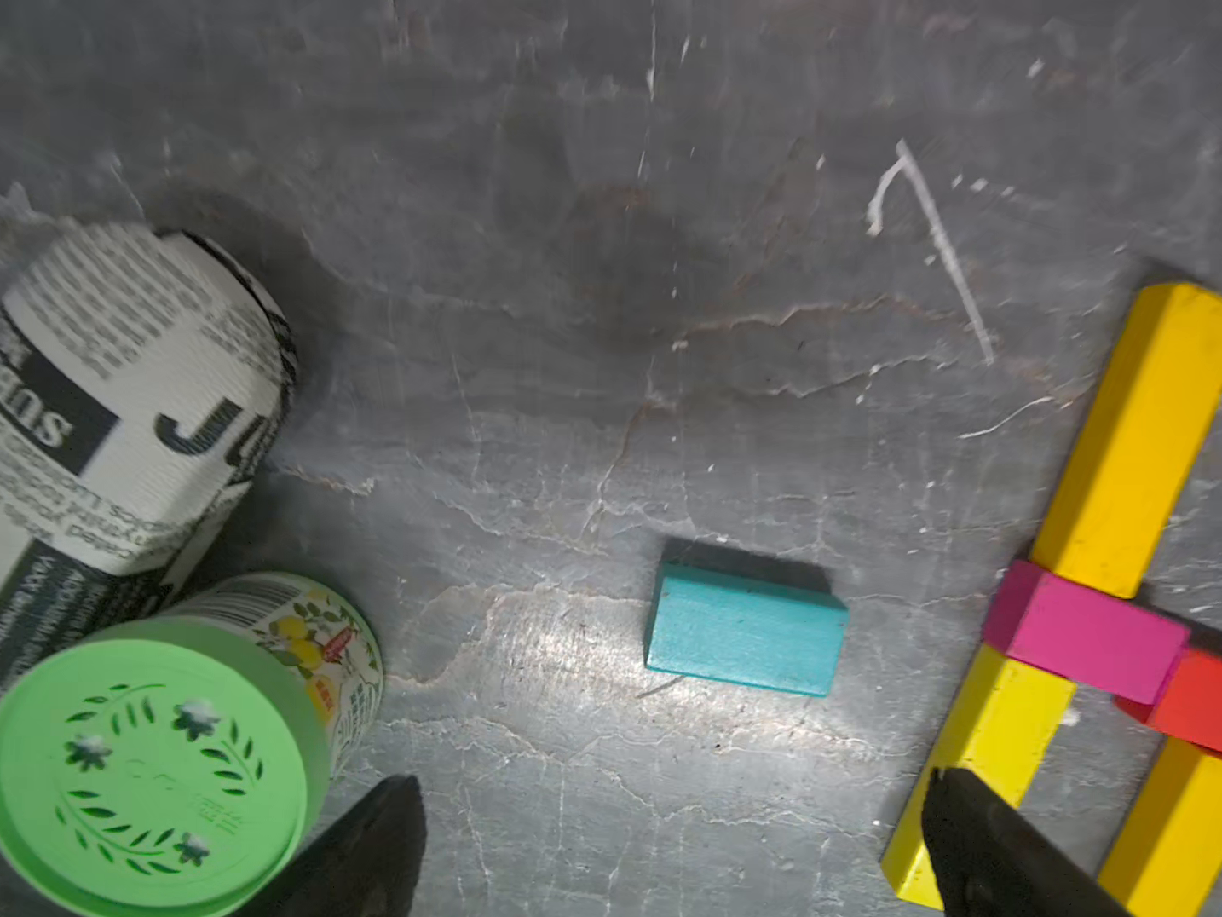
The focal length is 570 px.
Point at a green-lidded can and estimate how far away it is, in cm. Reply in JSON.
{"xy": [163, 751], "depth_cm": 12.9}
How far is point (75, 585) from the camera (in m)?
0.133
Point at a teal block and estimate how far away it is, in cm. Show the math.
Pixel: (737, 630)
Edges: (653, 614), (839, 651)
Apparent size = √((839 - 653)² + (651 - 614)²) = 190 px
True size ≈ 6.0 cm
Depth = focal length · true size / apparent size = 570 · 6.0 / 190 = 18.0 cm
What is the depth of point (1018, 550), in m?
0.198
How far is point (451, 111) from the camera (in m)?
0.159
